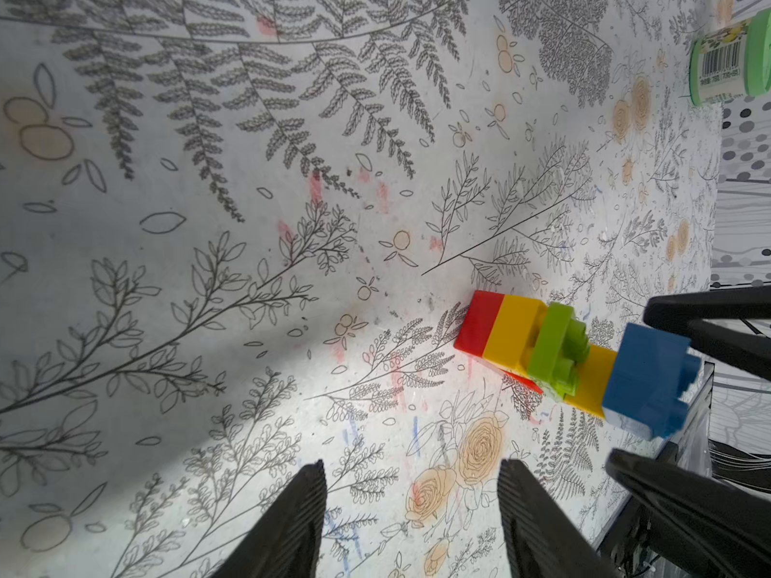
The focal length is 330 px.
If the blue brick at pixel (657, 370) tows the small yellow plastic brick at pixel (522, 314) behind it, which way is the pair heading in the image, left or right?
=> Right
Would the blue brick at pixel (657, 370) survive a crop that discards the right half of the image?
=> No
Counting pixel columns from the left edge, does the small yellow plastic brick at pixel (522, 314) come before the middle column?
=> No
